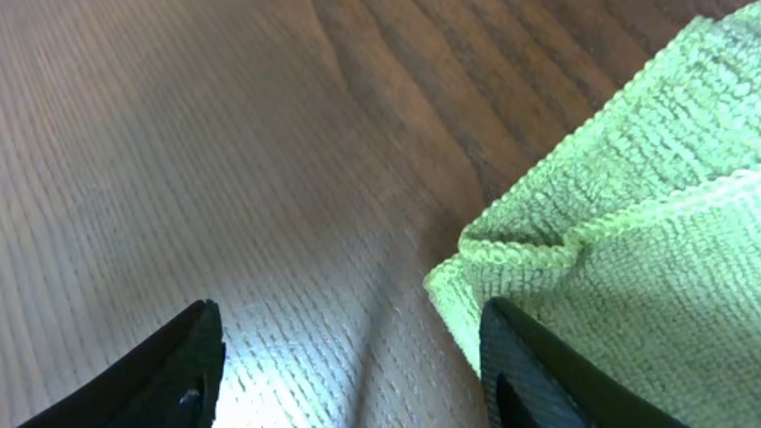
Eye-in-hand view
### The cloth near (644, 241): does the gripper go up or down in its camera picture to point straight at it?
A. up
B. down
A

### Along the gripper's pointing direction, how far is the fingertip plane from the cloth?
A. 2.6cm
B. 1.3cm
B

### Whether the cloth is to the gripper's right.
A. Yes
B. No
A

